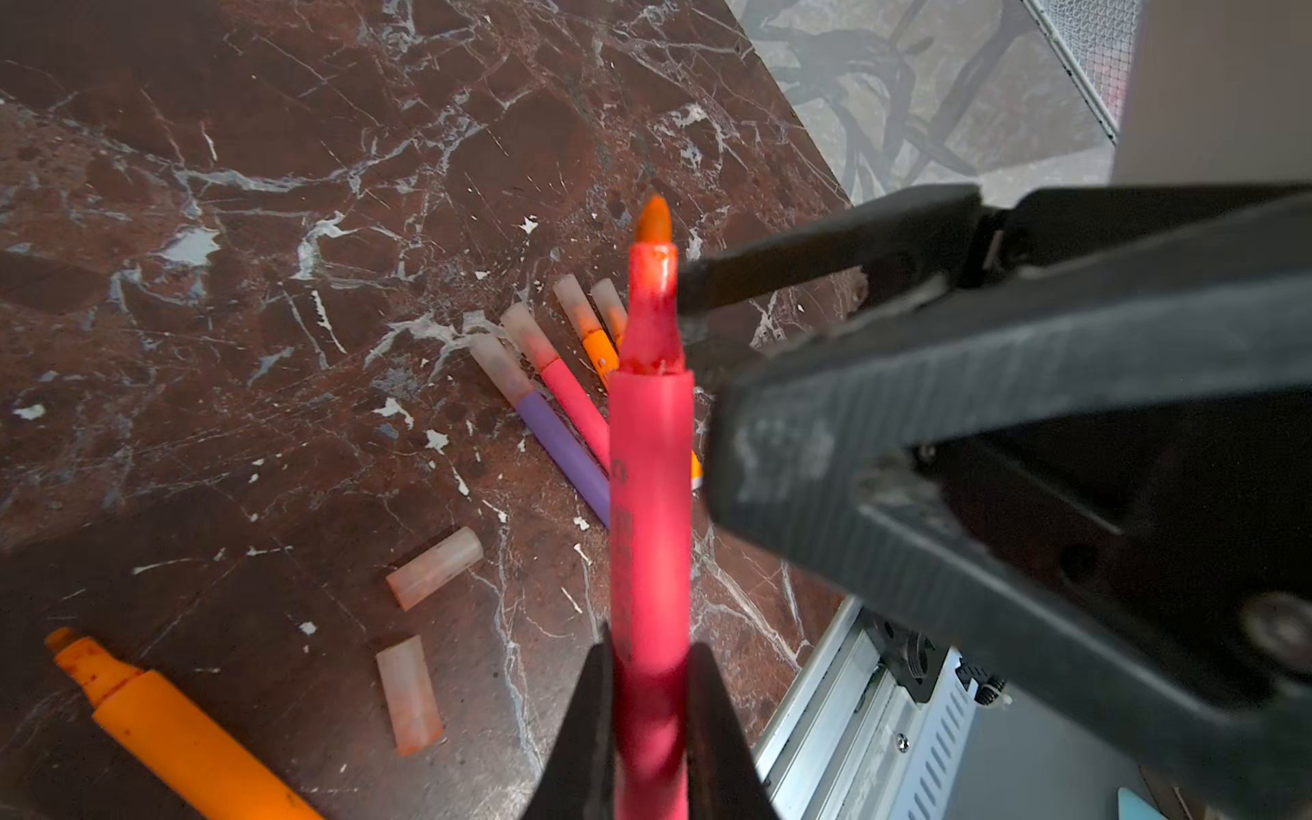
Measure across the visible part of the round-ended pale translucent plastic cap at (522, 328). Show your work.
True size ≈ 3.6 cm
Edges: (509, 308), (547, 365)
Apparent size = √((547 − 509)² + (365 − 308)²) = 69 px
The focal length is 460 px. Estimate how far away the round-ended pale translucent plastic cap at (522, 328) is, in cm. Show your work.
Distance from the camera = focal length × true size / apparent size = 460 × 3.6 / 69 = 24.0 cm
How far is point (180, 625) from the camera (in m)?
0.159
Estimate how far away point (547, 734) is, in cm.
20.3
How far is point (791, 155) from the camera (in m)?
0.499
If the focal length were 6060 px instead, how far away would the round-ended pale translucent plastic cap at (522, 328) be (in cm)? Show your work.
Distance from the camera = focal length × true size / apparent size = 6060 × 3.6 / 69 = 316.2 cm
